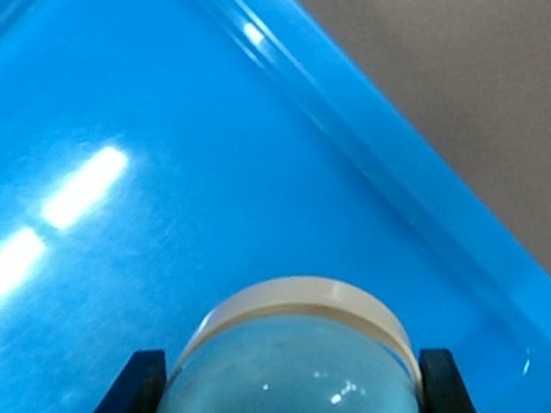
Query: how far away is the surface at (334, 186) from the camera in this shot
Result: Roughly 225 mm.
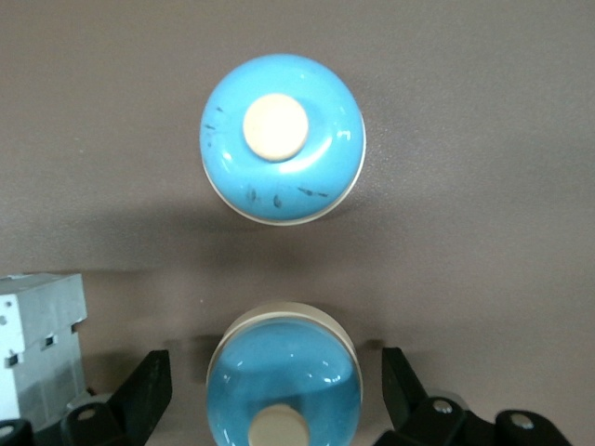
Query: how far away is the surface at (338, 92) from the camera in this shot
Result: Roughly 120 mm.
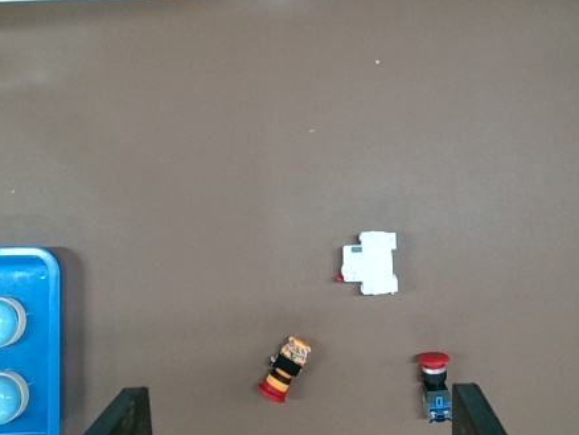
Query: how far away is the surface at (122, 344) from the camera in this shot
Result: Roughly 683 mm.
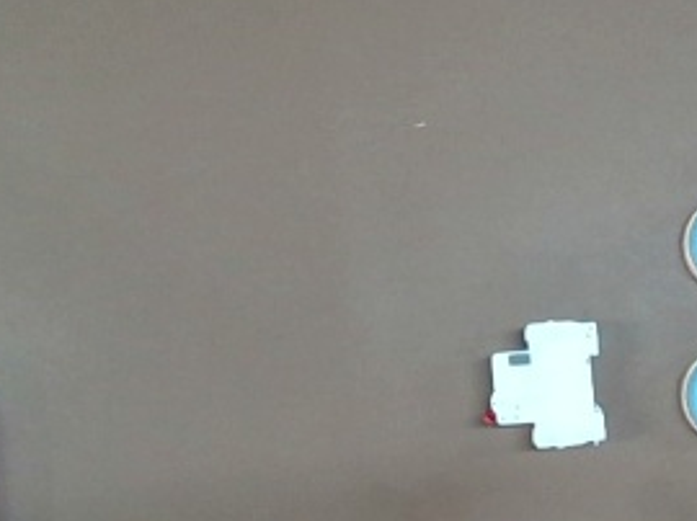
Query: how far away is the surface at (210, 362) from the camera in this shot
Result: Roughly 676 mm.
